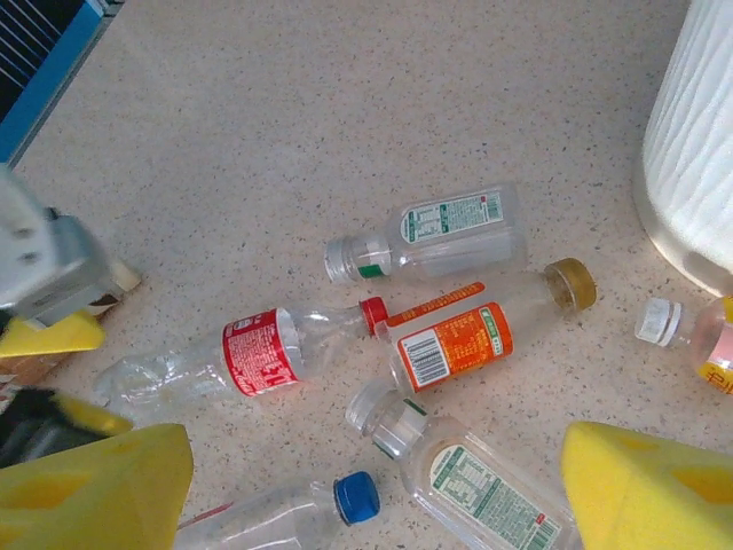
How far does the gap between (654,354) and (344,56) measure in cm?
44.3

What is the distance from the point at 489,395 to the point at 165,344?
30.3 centimetres

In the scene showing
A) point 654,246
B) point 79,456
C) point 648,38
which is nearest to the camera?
point 79,456

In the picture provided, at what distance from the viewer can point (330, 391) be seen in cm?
37.2

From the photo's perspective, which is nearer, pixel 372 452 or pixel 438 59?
pixel 372 452

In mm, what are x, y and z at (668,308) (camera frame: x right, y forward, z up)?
(196, 290, -19)

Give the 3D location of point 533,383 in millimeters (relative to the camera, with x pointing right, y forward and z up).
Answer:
(124, 337, -78)

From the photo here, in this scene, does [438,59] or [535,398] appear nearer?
[535,398]

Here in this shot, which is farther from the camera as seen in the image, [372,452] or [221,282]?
[221,282]

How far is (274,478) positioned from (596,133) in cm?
40.9

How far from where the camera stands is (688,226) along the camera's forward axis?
0.984 feet

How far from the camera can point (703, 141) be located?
258mm

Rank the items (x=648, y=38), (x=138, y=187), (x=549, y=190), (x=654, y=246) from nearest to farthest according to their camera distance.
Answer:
(x=654, y=246) → (x=549, y=190) → (x=648, y=38) → (x=138, y=187)

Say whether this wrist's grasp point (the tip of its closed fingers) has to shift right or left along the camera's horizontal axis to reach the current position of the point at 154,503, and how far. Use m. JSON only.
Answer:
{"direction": "left", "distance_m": 0.040}

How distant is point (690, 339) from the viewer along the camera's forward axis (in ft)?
0.934

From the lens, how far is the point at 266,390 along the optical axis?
35.6 cm

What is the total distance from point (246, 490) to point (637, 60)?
52.4 cm

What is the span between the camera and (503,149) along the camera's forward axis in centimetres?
42.2

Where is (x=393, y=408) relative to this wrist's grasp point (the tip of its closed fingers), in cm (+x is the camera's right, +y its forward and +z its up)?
(1.6, 22.0, -5.5)

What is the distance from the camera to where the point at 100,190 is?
0.537 metres

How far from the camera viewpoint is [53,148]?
59.2cm

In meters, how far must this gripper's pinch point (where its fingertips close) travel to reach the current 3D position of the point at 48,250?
0.187

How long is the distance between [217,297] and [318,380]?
138mm

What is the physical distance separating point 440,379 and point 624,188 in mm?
234

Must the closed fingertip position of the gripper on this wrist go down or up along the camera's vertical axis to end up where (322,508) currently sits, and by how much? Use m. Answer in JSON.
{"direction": "down", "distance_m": 0.122}

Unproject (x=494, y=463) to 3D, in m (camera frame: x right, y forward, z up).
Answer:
(0.077, 0.272, -0.112)

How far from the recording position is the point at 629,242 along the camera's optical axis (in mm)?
360
